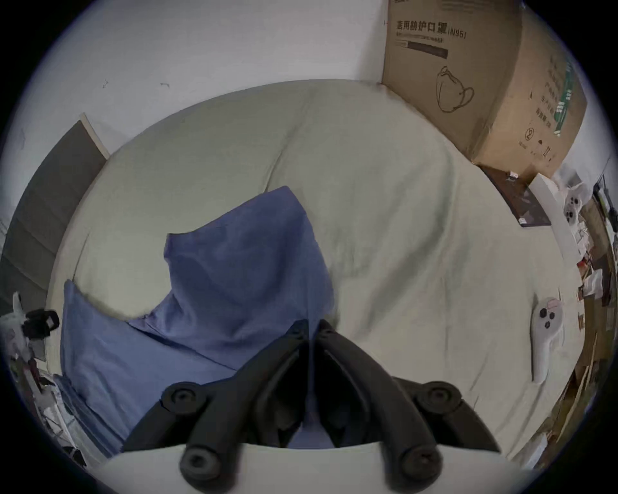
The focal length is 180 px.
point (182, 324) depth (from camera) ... 14.3 cm
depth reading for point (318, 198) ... 20.6 cm
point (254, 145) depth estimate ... 27.3 cm
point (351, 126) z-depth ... 29.2 cm
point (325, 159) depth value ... 24.1 cm
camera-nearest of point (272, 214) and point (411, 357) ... point (411, 357)
